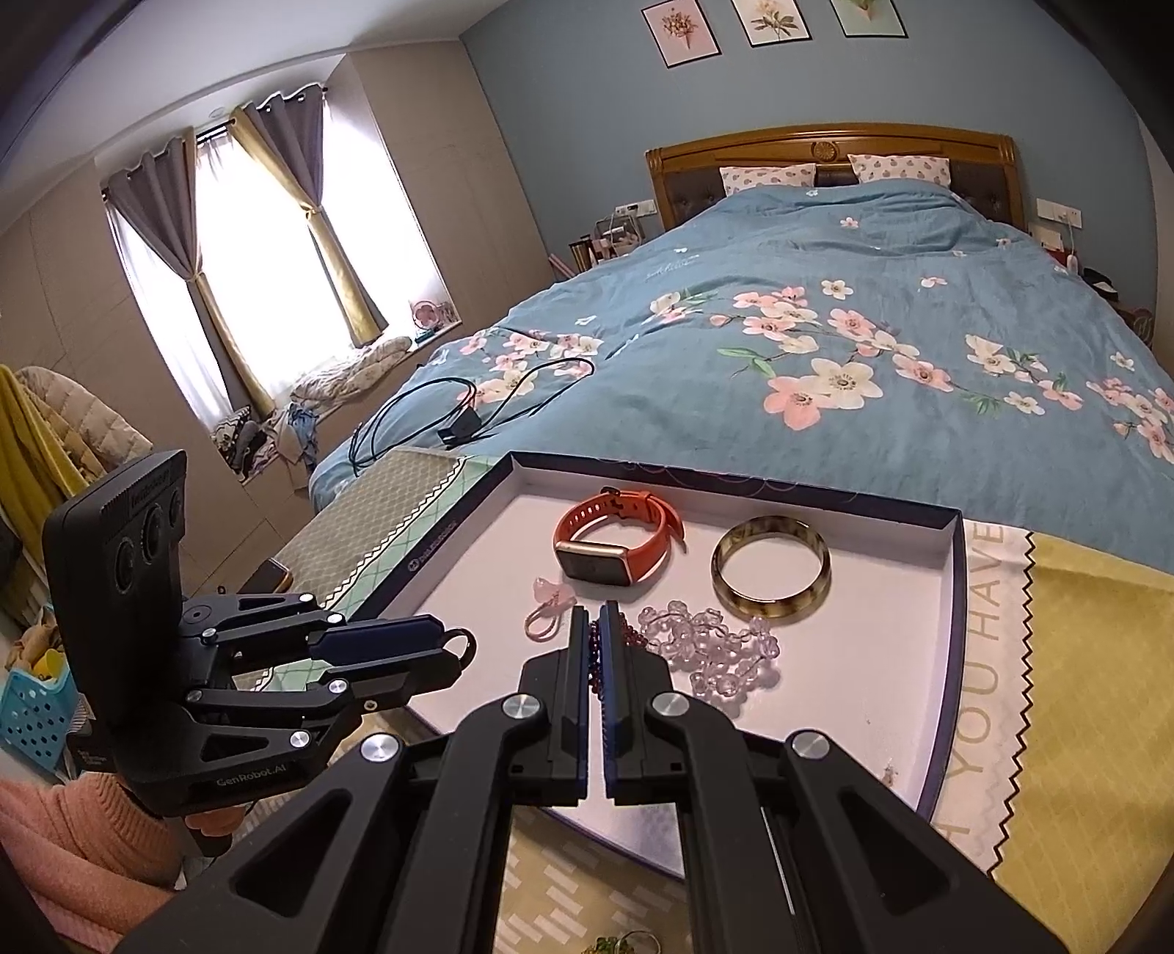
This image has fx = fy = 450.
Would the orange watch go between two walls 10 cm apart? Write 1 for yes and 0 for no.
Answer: 1
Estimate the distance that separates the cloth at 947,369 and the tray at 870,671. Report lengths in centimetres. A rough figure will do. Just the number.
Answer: 51
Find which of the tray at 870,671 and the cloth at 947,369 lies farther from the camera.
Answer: cloth
